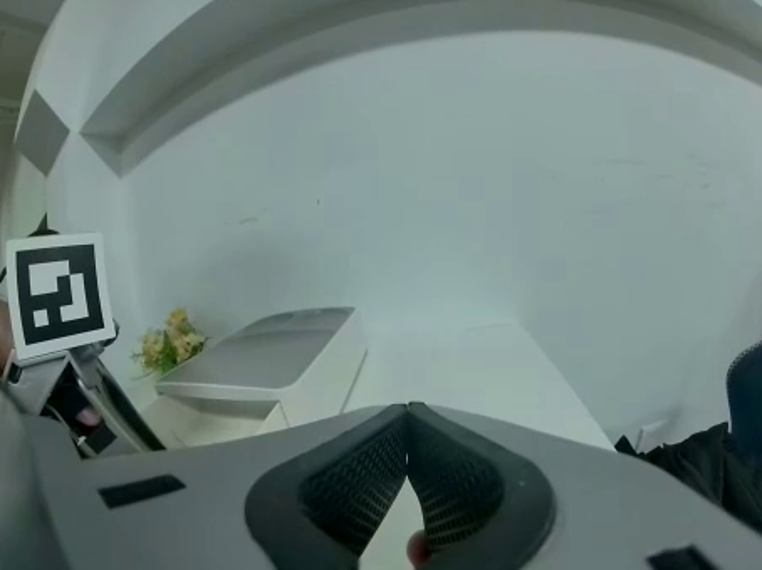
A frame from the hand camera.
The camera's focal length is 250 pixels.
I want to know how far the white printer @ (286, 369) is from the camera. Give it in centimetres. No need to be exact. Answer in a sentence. The depth is 23 cm.
